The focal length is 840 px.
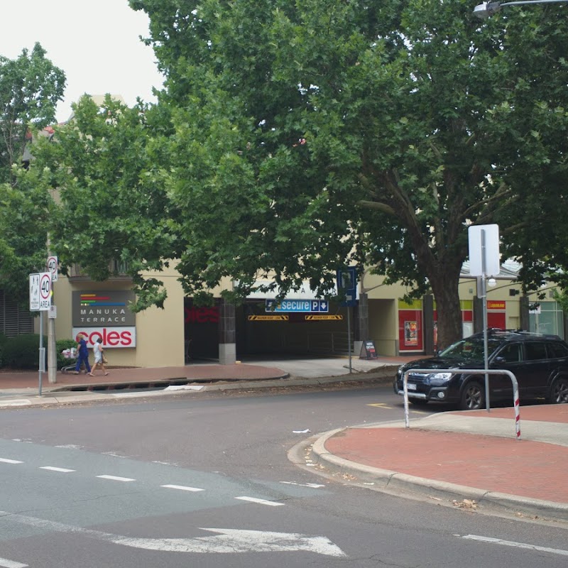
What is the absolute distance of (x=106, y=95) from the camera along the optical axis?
22516 millimetres

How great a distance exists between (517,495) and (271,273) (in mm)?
28841

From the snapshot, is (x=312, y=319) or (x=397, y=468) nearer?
(x=397, y=468)

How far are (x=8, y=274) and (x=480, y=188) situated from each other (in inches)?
596

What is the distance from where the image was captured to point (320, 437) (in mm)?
13359

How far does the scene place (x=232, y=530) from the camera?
7199mm

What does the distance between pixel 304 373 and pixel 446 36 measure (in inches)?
615

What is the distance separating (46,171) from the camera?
22.1 metres

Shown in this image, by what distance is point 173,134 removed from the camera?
2133 cm

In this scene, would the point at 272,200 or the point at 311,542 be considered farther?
the point at 272,200

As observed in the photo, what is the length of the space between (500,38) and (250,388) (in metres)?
11.1

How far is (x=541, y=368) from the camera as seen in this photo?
61.3 ft

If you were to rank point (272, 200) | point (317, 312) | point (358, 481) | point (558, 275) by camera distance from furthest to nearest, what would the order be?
point (317, 312), point (558, 275), point (272, 200), point (358, 481)

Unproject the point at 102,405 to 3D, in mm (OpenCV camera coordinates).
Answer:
(-4231, 2840, 19594)

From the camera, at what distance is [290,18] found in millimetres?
21391

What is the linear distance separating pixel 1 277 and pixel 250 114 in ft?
39.1

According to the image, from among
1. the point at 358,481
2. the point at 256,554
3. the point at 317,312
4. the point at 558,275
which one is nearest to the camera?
the point at 256,554

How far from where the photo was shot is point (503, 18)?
19266mm

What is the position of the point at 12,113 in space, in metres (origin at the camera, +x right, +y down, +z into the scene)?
(-9.38, -5.90, 29.02)

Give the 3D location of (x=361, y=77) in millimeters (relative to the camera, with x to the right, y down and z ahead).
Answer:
(1755, -4657, 18969)

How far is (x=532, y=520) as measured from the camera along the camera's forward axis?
7746 millimetres

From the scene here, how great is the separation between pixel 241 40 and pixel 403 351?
25077 millimetres

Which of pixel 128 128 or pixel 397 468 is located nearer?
pixel 397 468
